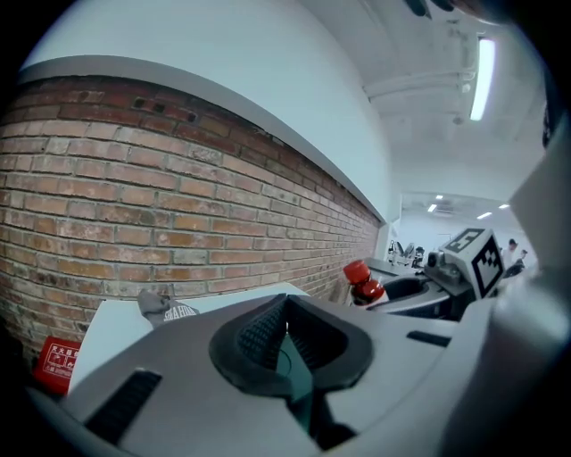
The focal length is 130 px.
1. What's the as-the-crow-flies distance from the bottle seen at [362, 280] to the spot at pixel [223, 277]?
49.4cm
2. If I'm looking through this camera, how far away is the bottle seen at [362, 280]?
It's 14.2cm away.
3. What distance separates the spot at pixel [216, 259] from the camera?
The depth is 46.0cm.
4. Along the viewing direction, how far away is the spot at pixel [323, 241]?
I'd say 93.7cm.
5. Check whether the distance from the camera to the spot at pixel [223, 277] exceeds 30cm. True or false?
true
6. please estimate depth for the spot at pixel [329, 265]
It's 106.3cm away.
